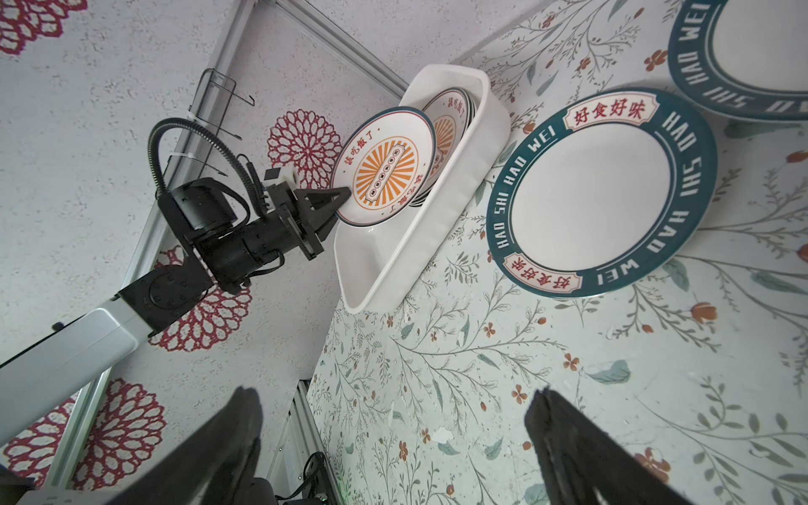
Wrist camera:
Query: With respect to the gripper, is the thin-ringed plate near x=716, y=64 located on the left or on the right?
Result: right
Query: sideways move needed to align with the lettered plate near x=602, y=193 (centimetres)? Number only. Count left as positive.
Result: -17.4
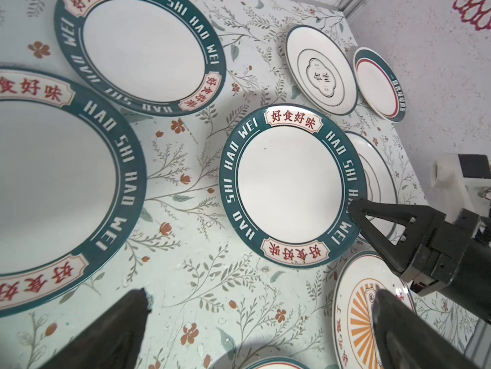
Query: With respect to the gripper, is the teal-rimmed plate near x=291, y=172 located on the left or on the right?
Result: right
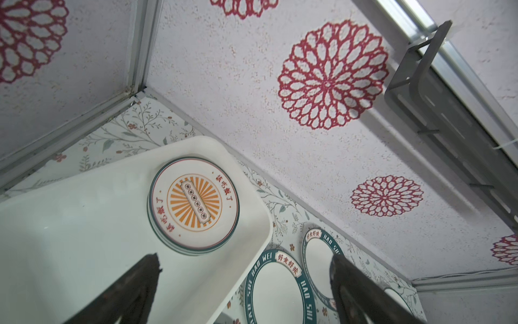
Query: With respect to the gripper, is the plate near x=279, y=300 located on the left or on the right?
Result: right
